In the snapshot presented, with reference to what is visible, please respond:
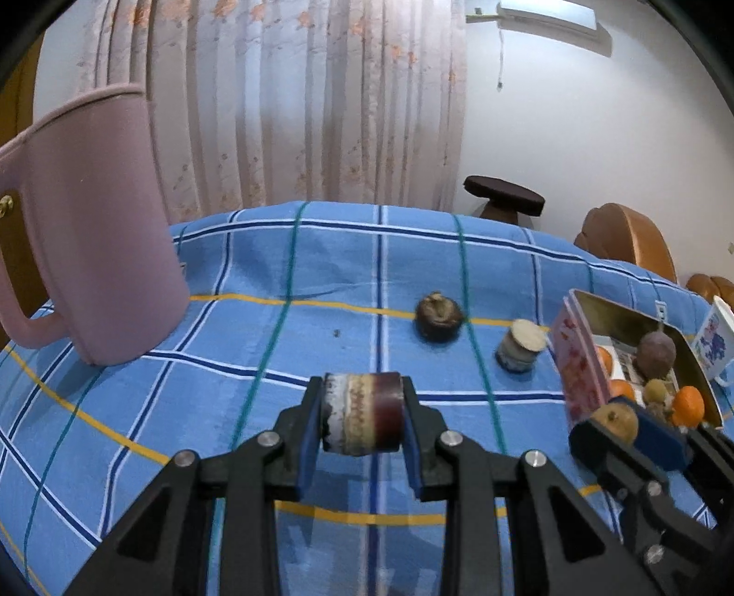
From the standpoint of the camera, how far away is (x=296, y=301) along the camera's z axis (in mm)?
238

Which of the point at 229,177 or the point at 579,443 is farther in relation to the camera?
the point at 229,177

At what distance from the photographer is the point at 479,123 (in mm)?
1918

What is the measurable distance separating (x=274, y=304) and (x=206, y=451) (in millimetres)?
139

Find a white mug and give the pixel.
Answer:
[717,340]

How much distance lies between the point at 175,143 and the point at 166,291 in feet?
2.24

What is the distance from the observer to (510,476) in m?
0.06

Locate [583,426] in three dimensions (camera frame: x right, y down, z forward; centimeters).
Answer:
(8.7, 4.9, 7.9)

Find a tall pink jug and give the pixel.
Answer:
[90, 229]

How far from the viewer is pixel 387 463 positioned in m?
0.13

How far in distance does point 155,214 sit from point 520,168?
8.208ft

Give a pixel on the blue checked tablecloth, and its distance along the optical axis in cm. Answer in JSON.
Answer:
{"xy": [321, 256], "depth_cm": 24.9}

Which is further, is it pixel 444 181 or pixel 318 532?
pixel 444 181

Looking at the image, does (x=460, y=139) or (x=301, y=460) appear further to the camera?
(x=460, y=139)

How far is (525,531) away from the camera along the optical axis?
4.4 cm

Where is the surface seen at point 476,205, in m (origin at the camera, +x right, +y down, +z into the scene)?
(0.979, -0.839, 2.306)

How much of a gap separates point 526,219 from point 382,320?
2.45m

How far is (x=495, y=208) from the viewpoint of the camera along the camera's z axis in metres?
1.78

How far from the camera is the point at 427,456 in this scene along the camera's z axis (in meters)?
0.07

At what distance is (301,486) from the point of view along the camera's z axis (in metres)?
0.06
